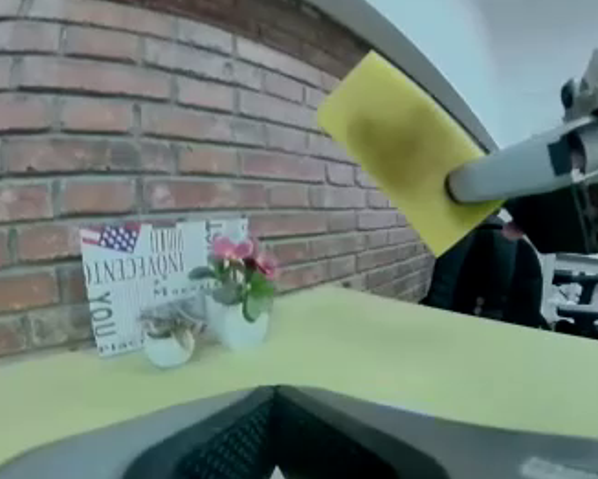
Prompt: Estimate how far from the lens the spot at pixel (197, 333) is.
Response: roughly 38.9 centimeters

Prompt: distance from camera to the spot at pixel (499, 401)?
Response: roughly 22.6 centimeters

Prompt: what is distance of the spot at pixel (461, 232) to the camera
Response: roughly 18.4 centimeters

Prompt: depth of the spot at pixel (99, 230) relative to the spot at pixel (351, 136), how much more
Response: roughly 8.1 centimeters

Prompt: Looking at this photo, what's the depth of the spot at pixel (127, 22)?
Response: roughly 32.5 centimeters

